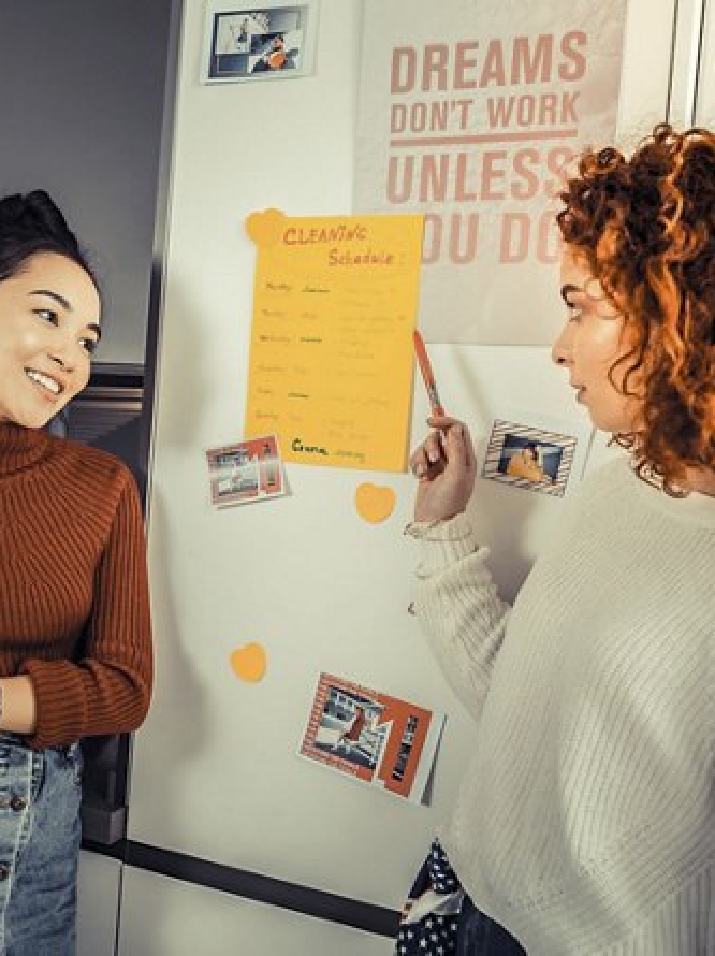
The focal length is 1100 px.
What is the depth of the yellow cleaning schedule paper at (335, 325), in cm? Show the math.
Opposite edges: (336, 216), (336, 468)
True span ≈ 29.8 cm
Apparent span = 468 − 216 = 252 px
Distance from the camera = focal length × true span ÷ apparent span = 1100 × 29.8 ÷ 252 = 130.1 cm
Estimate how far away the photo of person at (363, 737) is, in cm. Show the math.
Opposite edges: (308, 717), (433, 760)
True span ≈ 15.2 cm
Apparent span = √((433 − 308)² + (760 − 717)²) = 132 px
Distance from the camera = focal length × true span ÷ apparent span = 1100 × 15.2 ÷ 132 = 126.7 cm
